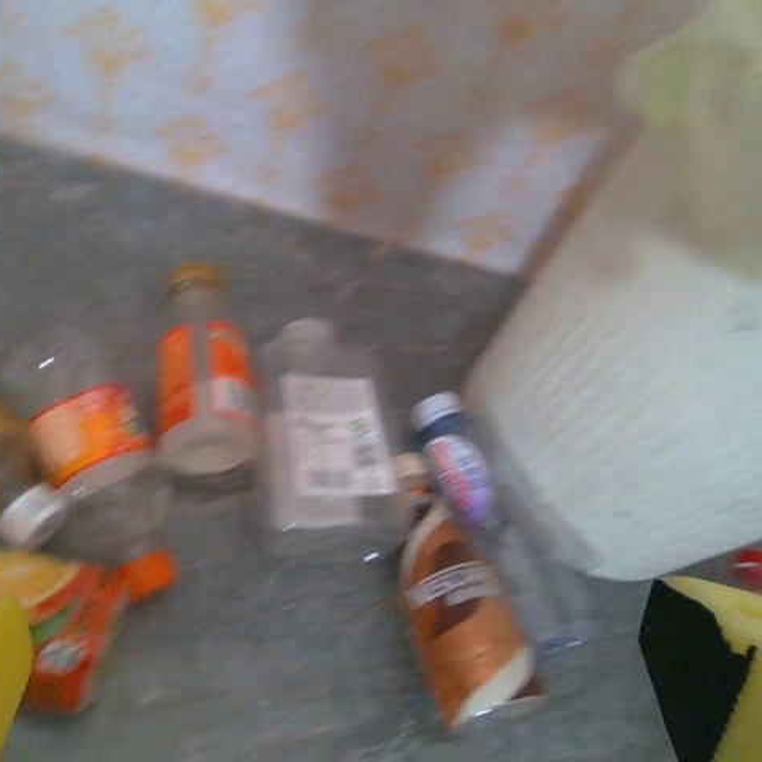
In its own camera frame, must the tool tip rise or drop to point straight at the brown Nescafe bottle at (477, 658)?
Should be down.
Gripper needs to go left or right to reach the brown Nescafe bottle?
The brown Nescafe bottle? right.
Is the yellow cap at (194, 273) less than 60 centimetres from the gripper's fingertips? (Y/N)
Y
